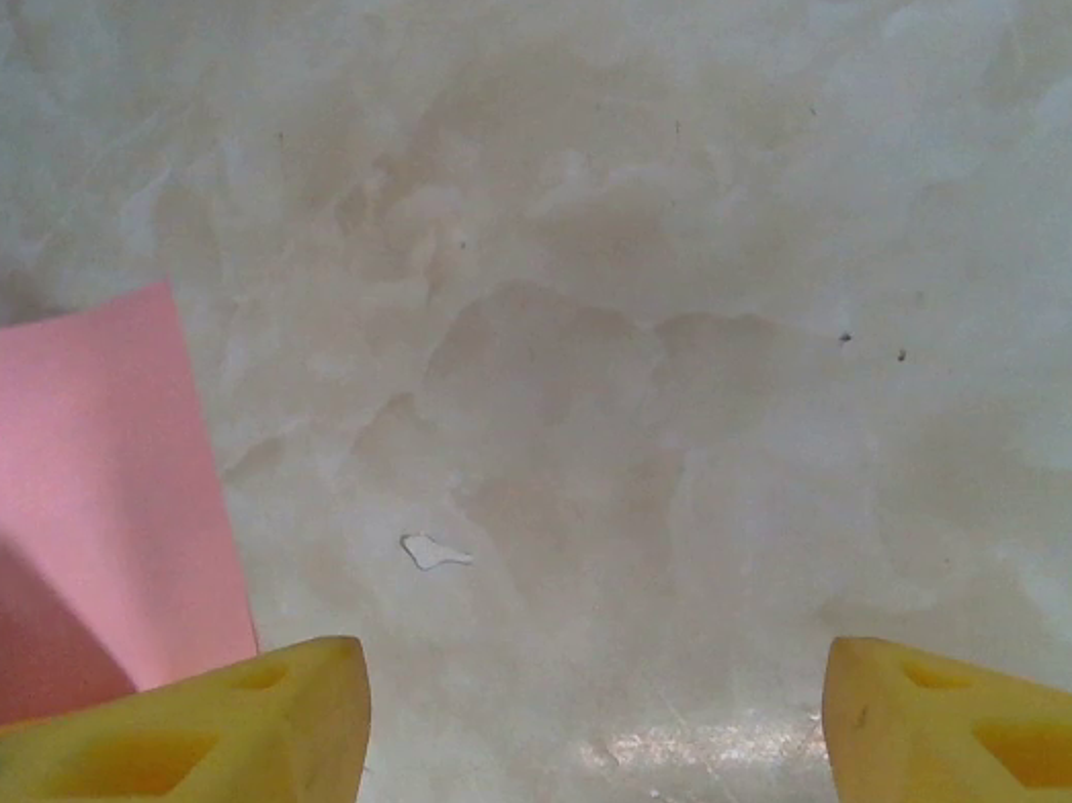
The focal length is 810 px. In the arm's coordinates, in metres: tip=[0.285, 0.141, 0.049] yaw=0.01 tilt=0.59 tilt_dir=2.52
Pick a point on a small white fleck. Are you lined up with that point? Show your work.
Small white fleck: pixel (433, 552)
Spot straight below the gripper: (718, 565)
Offset right in the picture ≈ -0.057 m
Offset up in the picture ≈ -0.006 m
Picture right, in the arm's axes = (cos(yaw), sin(yaw)) = (cos(0.01), sin(0.01)) = (1.000, 0.010)
Picture up, in the arm's axes = (-sin(yaw), cos(yaw)) = (-0.010, 1.000)
Move = offset right × picture right + offset up × picture up = -0.057 × (1.000, 0.010) + (-0.006) × (-0.010, 1.000) = (-0.057, -0.007) m
Target = tip + move = (0.285, 0.141) + (-0.057, -0.007) = (0.228, 0.134) m
Distance to move = √((-0.057)² + (-0.007)²) = 0.057 m
Lined up (within 0.02 m)? 0.057 ≥ 0.02, so no
